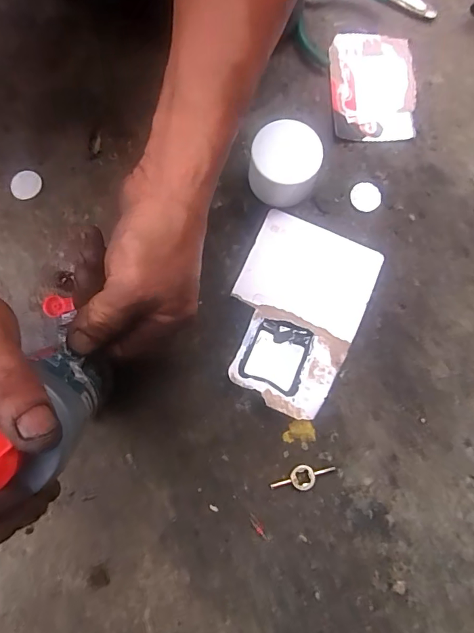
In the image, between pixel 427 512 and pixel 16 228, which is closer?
pixel 427 512

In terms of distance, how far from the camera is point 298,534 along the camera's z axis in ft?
1.10

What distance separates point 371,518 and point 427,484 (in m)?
0.05

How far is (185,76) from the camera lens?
0.24 metres

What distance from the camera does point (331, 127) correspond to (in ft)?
1.33

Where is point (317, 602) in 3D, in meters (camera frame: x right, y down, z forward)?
(0.059, 0.211, 0.325)

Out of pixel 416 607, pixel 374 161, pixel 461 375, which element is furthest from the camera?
pixel 374 161

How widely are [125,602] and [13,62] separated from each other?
483mm

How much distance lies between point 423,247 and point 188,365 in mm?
231

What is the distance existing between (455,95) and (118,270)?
37.3 cm

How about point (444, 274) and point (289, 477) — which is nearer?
point (289, 477)

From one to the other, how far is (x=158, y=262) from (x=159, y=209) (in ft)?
0.09

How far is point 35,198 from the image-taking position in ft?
1.29

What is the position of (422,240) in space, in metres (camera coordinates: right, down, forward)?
(0.165, -0.068, 0.392)

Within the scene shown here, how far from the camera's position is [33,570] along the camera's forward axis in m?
0.33

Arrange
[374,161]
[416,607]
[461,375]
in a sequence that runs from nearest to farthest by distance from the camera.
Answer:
[416,607] < [461,375] < [374,161]

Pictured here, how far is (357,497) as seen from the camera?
1.118ft

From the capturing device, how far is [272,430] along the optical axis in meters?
0.35

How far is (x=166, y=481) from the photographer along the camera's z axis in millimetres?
345

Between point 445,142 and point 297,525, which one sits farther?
point 445,142

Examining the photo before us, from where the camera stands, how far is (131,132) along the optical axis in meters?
0.40

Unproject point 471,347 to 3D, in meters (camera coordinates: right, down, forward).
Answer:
(0.196, 0.026, 0.369)

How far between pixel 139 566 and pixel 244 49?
0.35 metres
